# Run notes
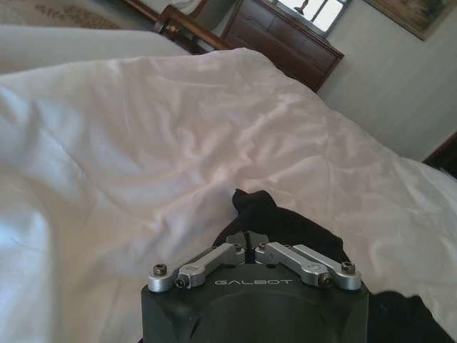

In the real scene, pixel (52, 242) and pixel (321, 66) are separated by 2897 mm, point to point.
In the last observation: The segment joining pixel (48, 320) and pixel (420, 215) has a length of 884 mm.
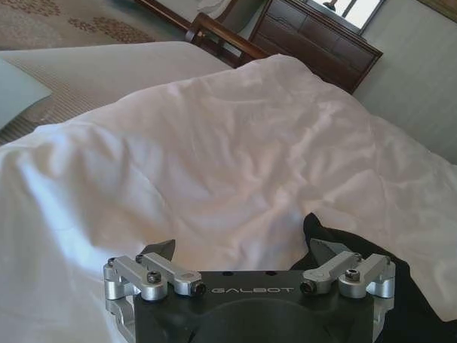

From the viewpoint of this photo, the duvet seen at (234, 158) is 450 mm away.
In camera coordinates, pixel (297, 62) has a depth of 1410 mm.
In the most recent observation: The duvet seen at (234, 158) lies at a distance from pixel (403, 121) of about 3273 mm.
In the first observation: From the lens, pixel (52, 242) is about 207 mm away.
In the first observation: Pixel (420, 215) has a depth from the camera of 780 mm.
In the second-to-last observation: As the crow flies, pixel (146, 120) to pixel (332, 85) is 3177 mm.
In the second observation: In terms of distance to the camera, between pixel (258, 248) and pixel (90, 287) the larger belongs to pixel (258, 248).
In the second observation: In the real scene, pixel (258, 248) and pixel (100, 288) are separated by 170 mm, point to point.
